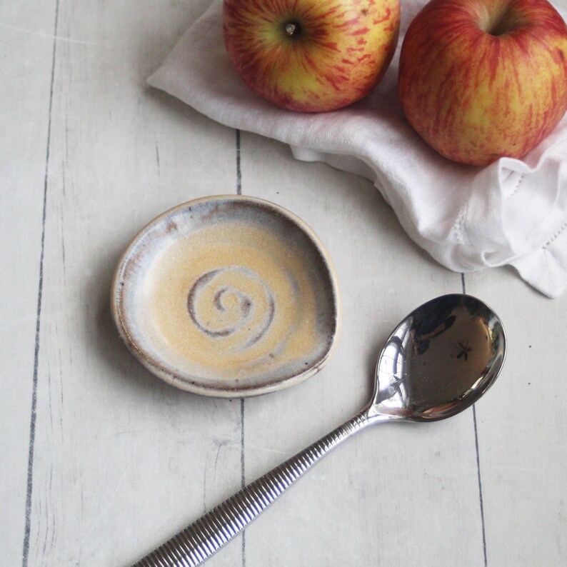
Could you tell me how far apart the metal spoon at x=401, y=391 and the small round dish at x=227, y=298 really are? I'd say 8.4 centimeters.
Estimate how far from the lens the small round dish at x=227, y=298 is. It's 44.9 centimeters away.
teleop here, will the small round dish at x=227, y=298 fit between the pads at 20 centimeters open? yes
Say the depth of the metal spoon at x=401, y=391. That's 43.7 centimeters.
